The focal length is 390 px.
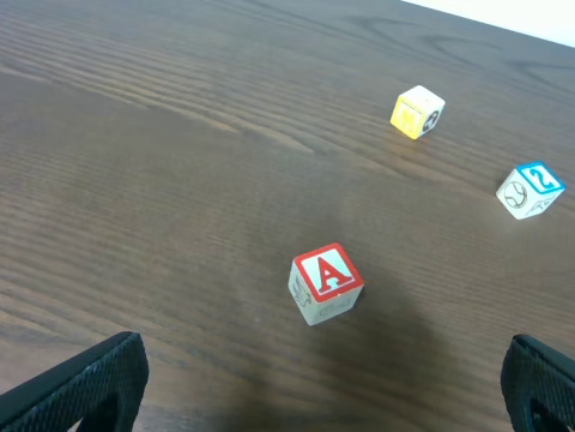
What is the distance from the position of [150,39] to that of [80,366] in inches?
14.83

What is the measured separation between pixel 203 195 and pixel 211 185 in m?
0.010

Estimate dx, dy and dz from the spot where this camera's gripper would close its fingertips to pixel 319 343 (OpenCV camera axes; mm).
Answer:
(10, 37, 120)

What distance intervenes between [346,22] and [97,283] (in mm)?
397

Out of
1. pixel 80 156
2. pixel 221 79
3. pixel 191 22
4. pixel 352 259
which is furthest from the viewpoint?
pixel 191 22

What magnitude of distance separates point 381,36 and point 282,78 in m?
0.161

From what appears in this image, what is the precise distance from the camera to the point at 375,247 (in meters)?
0.258

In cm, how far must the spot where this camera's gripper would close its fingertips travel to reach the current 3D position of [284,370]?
11.9

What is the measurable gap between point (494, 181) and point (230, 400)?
0.263 meters

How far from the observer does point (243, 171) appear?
0.950 feet

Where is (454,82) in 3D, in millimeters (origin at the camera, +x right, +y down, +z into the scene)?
(181, -144, 405)

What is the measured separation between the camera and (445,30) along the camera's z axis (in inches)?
18.88

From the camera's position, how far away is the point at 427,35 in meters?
0.465

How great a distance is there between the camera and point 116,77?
34.2 cm

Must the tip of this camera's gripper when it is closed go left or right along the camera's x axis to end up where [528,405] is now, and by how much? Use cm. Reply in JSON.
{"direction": "right", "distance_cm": 4.5}

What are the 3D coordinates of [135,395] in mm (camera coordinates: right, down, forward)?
(-36, 43, 95)

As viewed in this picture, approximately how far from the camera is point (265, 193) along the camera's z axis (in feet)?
0.912

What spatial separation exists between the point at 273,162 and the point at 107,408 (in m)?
0.229

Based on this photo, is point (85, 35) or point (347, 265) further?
point (85, 35)

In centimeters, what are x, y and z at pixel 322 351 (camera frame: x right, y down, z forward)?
(2.0, 7.4, 21.2)

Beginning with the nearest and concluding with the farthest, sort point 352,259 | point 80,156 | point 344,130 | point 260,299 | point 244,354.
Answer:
1. point 244,354
2. point 260,299
3. point 352,259
4. point 80,156
5. point 344,130

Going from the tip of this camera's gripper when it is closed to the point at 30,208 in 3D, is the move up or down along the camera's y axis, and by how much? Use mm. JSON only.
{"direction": "up", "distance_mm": 39}

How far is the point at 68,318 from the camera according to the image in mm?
212

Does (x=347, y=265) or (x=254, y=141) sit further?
(x=254, y=141)

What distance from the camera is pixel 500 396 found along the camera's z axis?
0.204m

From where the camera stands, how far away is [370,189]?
0.957 ft

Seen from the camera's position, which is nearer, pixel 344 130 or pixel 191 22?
pixel 344 130
